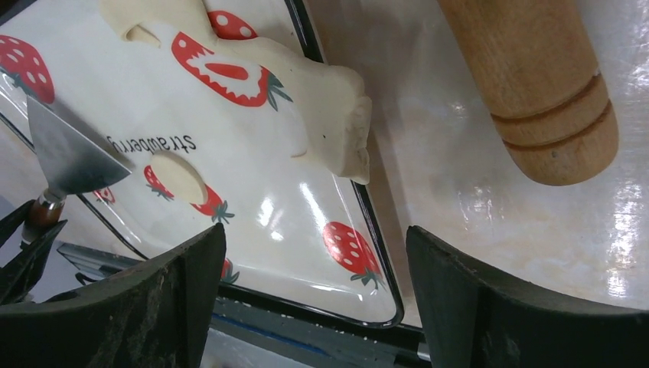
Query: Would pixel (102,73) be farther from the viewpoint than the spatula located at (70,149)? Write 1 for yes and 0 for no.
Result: 0
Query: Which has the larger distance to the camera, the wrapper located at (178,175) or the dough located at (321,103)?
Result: The wrapper.
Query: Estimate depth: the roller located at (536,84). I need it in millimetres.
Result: 84 mm.
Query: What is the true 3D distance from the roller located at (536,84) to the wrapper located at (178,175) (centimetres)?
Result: 23.4 cm.
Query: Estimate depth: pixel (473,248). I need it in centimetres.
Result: 17.2 cm.
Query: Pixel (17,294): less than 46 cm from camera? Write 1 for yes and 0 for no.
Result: 1
